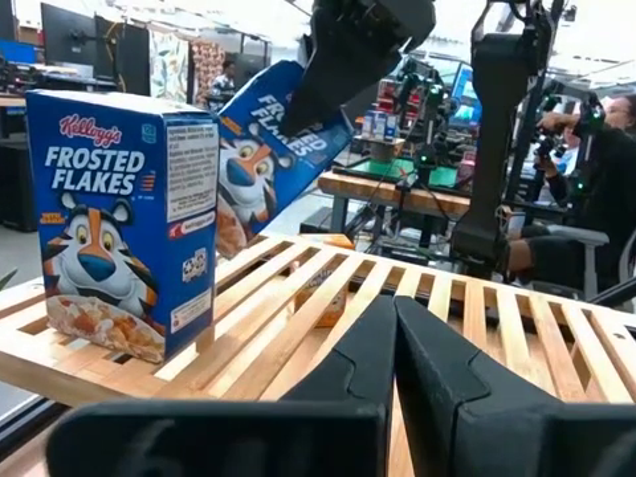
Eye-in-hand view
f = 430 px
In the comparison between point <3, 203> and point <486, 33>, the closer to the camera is point <486, 33>.
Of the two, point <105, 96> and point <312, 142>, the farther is point <312, 142>.
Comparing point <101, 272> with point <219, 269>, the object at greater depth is point <219, 269>.
